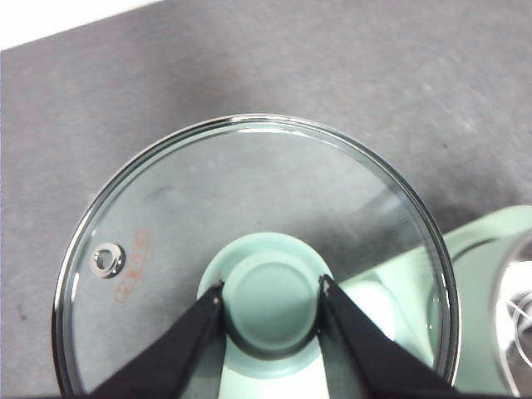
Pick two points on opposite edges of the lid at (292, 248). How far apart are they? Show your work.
Actual span ≈ 14.8 cm
Opposite edges: (65, 256), (443, 244)
Span in the image = √((443 − 65)² + (256 − 244)²) = 378 px
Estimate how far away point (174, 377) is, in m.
0.07
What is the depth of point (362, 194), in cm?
39.7
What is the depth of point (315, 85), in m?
0.43
